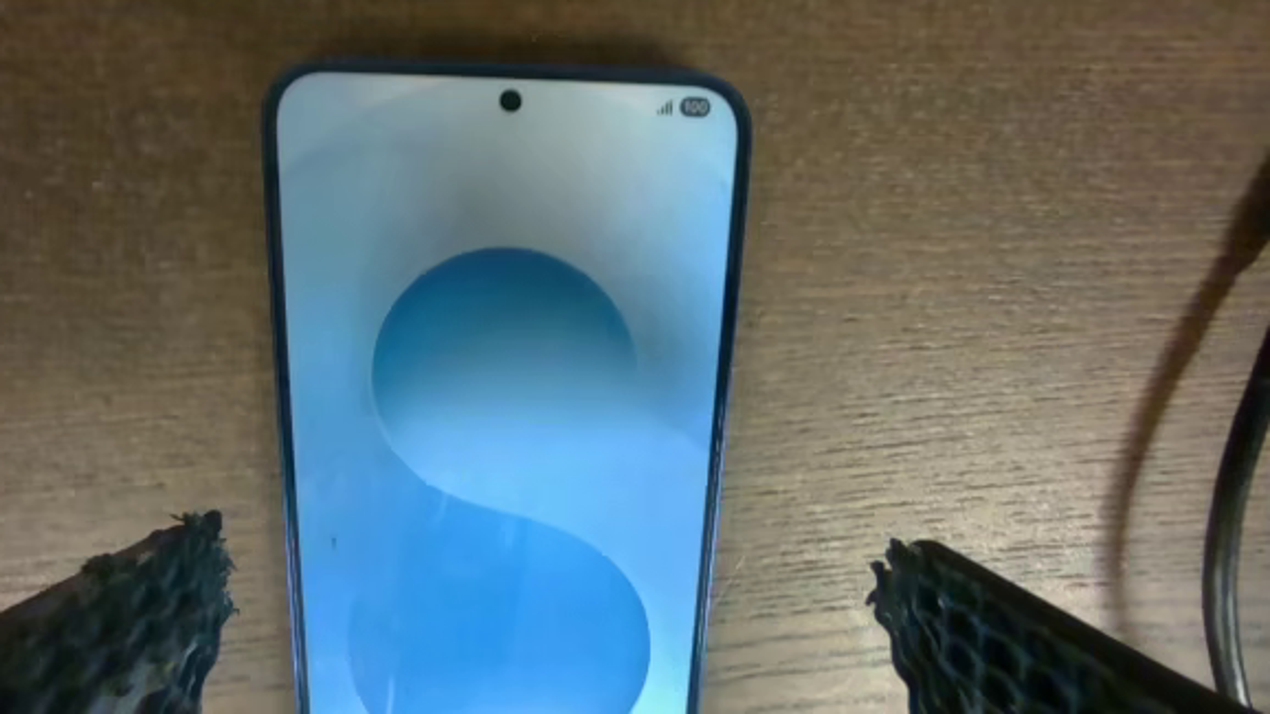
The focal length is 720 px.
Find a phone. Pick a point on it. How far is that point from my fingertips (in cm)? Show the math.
Where the fingertips would meet: pixel (560, 572), depth ≈ 9.5 cm
Phone: pixel (506, 201), depth ≈ 11.6 cm
Ahead = object depth - fingertip depth = 11.6 - 9.5 = 2.1 cm
Right of the fingertips ≈ -0.9 cm
Down from the fingertips ≈ -5.3 cm
Distance = √(ahead² + right² + down²) = √(2.1² + (-0.9)² + (-5.3)²) = 5.8 cm
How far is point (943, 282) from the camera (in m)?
0.134
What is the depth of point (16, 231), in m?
0.122
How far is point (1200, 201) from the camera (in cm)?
13.3
